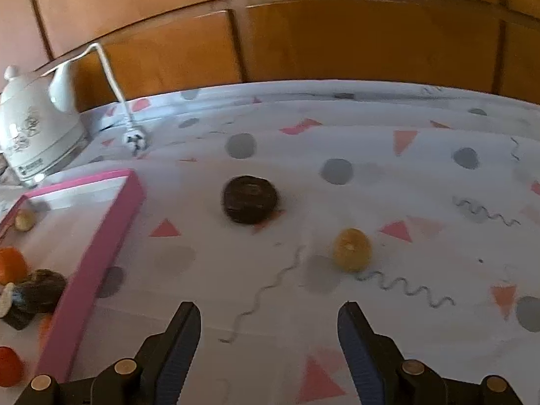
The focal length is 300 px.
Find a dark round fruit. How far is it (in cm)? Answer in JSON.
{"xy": [249, 197], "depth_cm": 22.8}
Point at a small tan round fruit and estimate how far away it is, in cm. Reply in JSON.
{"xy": [352, 251], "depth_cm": 18.0}
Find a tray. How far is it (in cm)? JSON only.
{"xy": [85, 215], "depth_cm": 26.8}
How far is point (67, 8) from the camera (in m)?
0.331
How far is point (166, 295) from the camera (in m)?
0.192
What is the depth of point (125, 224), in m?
0.238
